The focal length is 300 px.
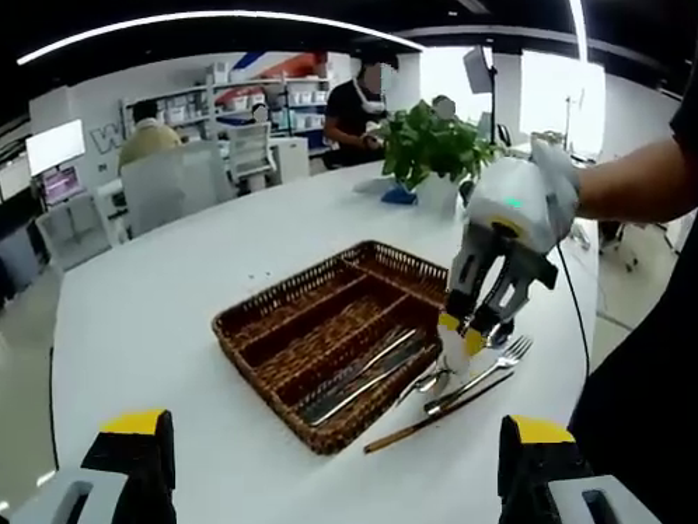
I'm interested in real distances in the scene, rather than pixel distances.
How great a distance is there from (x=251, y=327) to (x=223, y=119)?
4.511 m

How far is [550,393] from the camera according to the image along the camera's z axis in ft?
1.016

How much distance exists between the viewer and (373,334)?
405 mm

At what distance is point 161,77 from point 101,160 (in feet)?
4.922

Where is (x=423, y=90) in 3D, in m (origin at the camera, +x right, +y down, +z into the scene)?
(1.438, -3.278, 4.845)

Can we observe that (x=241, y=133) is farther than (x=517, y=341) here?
Yes

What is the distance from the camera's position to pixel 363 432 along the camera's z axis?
0.966ft

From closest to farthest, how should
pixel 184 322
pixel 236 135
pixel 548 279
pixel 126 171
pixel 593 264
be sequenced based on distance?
pixel 548 279, pixel 184 322, pixel 593 264, pixel 126 171, pixel 236 135

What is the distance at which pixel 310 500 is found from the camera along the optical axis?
221 mm

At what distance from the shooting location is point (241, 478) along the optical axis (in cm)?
23.4

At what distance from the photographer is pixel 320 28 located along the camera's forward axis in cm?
390.5

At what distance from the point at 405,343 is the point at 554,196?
29.6cm

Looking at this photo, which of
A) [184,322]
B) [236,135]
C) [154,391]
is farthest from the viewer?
[236,135]

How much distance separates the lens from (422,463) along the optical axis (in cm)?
25.7

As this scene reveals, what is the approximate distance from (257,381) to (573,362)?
462 mm

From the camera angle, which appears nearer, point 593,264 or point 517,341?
point 517,341

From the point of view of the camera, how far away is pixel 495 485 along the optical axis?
22.0 cm

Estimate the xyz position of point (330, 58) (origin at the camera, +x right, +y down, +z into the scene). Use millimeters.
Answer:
(-334, -3949, 4737)

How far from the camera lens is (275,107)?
3.489 meters

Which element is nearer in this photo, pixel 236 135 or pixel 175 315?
pixel 175 315

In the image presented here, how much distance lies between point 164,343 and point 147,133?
1.785 meters

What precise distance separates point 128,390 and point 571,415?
62.9 centimetres

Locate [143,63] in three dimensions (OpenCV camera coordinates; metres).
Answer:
(-2.944, -2.952, 2.800)
